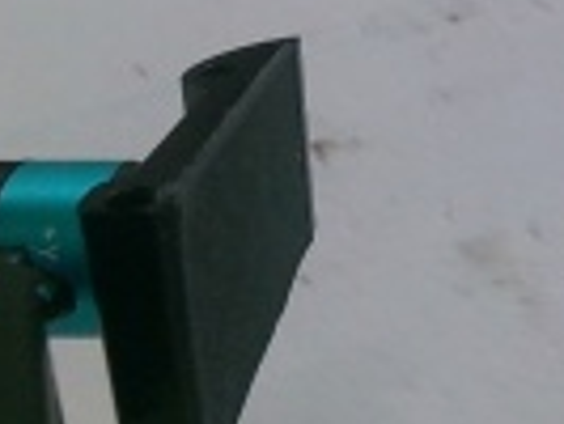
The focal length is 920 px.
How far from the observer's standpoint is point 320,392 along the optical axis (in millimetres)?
187

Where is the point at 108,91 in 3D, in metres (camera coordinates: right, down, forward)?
(-0.044, -0.032, 0.258)

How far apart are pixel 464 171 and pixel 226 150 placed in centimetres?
15.4

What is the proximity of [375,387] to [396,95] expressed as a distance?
9.6 cm

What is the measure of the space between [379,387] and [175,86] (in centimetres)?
11.0

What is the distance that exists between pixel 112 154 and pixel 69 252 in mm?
154

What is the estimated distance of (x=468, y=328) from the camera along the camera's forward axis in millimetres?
197

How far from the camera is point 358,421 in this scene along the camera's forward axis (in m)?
0.18

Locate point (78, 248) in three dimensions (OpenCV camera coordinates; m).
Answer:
(-0.017, 0.003, 0.088)

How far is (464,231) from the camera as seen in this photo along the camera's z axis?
8.54 inches

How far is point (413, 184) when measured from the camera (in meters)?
0.23

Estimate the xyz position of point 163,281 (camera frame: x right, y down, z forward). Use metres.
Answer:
(-0.009, 0.005, 0.079)

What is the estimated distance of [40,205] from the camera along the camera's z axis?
0.09m

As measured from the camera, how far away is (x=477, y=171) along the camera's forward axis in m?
0.23

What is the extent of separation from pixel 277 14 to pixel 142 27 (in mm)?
39

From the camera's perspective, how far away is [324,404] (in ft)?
0.61

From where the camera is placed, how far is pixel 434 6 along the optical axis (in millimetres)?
290
